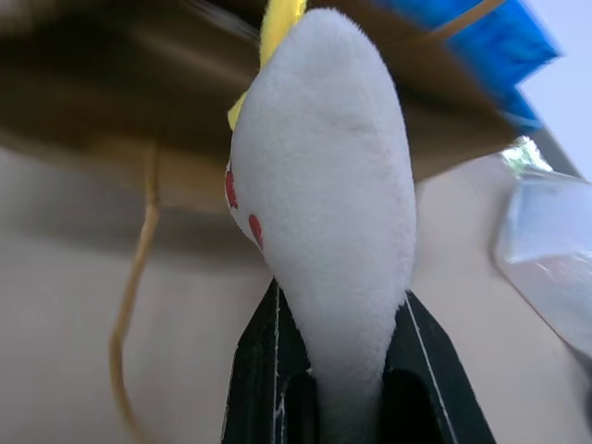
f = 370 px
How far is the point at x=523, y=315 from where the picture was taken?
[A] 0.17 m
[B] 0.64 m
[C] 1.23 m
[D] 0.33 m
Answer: D
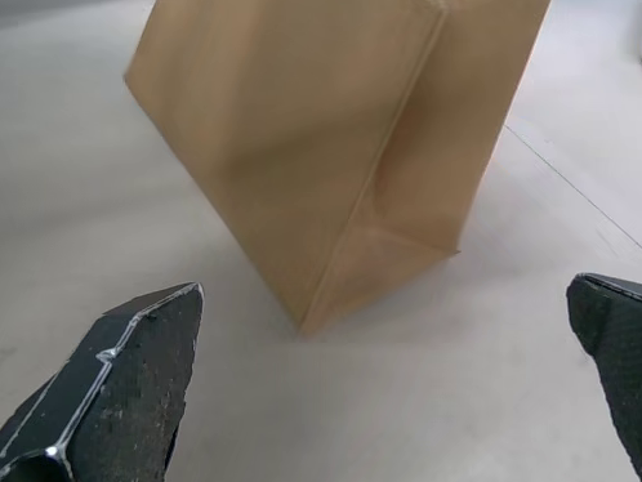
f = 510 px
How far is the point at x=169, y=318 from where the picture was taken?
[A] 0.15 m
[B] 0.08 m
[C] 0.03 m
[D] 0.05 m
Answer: B
